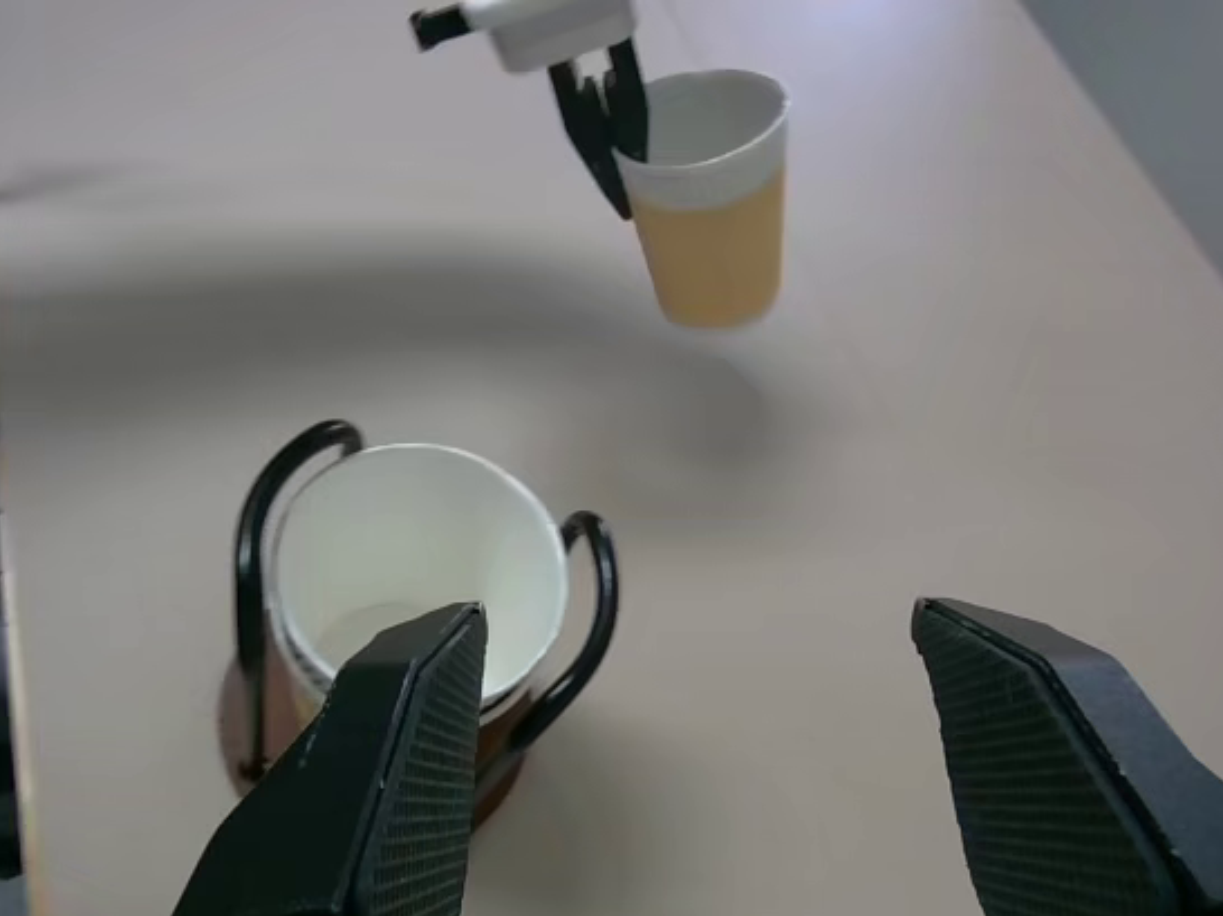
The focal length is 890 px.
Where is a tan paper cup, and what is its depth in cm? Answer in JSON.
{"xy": [704, 191], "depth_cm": 33.1}
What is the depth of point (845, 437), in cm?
45.3
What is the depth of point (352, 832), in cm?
6.3
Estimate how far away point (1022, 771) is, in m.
0.077
